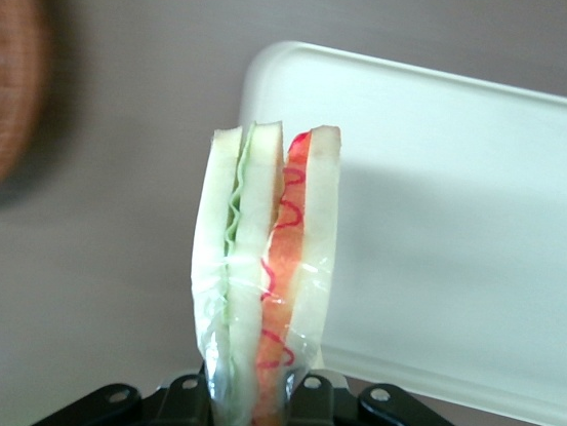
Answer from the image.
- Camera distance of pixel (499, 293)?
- approximately 323 millimetres
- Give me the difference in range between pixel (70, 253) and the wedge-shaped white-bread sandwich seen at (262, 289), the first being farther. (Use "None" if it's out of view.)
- approximately 268 millimetres
